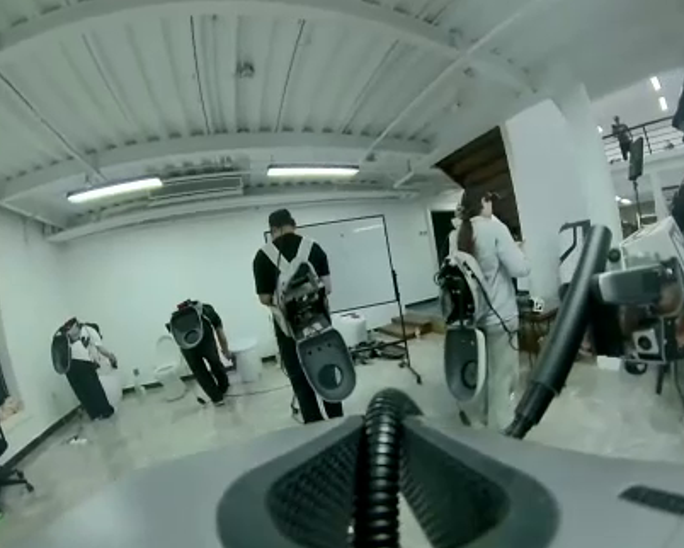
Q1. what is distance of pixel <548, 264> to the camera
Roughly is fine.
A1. 2.22 metres

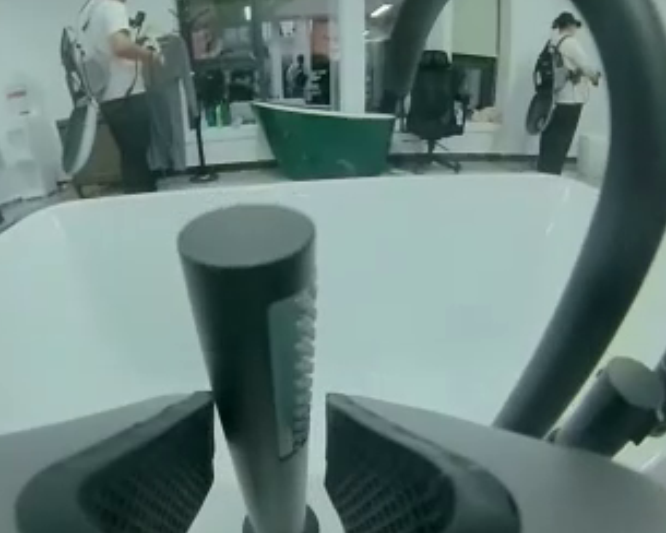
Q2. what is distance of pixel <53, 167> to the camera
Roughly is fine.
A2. 2.49 metres

